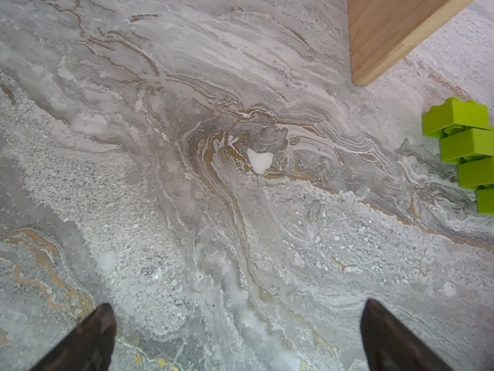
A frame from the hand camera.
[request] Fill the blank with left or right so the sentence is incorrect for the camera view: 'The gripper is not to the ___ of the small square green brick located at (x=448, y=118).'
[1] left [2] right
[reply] 1
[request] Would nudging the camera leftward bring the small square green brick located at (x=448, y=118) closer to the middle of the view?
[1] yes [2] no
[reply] 2
